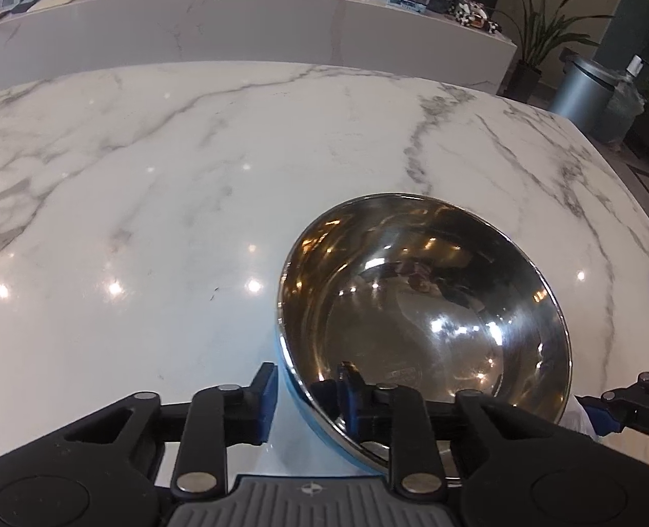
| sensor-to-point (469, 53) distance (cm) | 129.4 |
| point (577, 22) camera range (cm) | 130.1 |
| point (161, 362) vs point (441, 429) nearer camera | point (441, 429) |
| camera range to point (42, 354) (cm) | 16.3 |
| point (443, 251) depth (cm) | 18.7 |
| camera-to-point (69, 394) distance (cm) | 15.5 |
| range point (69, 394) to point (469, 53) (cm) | 162.5 |
